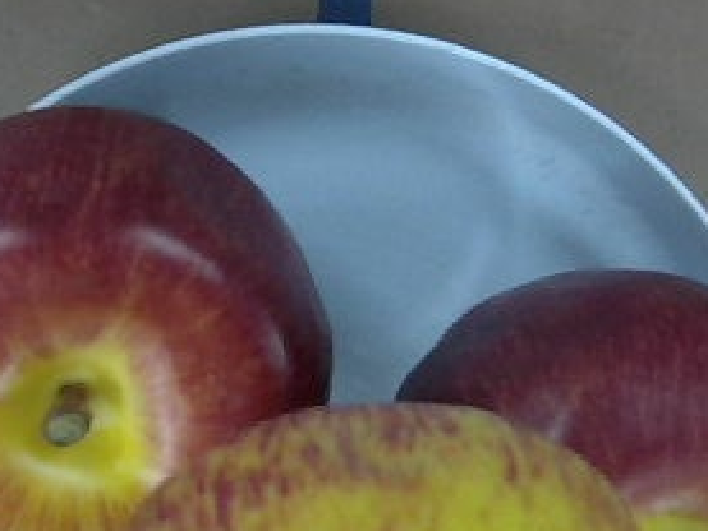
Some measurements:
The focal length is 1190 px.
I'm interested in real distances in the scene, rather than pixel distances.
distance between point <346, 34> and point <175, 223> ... 6 cm
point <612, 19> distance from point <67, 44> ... 10 cm
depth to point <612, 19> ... 22 cm
